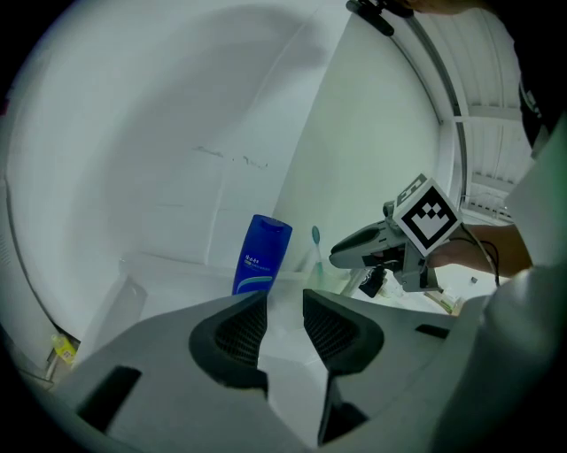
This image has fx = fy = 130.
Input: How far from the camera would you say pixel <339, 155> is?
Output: 41.3 centimetres.
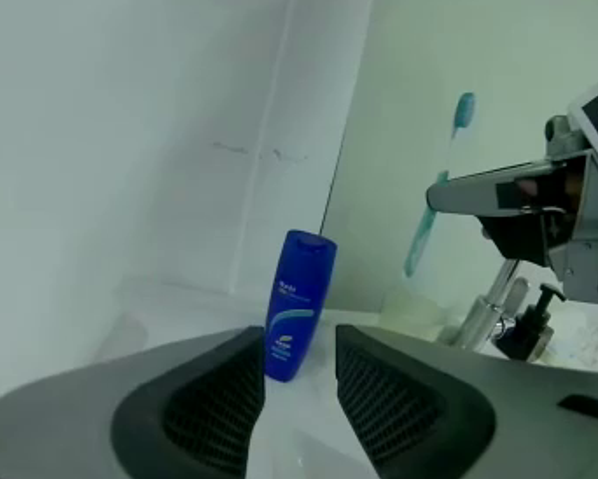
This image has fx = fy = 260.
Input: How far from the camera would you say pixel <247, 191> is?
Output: 31.0 centimetres.
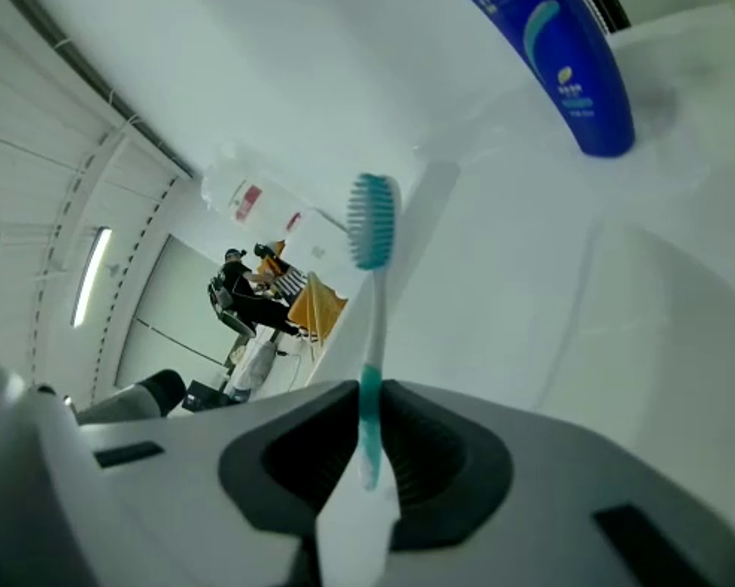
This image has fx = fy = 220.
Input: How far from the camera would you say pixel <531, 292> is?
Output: 13.1 centimetres.
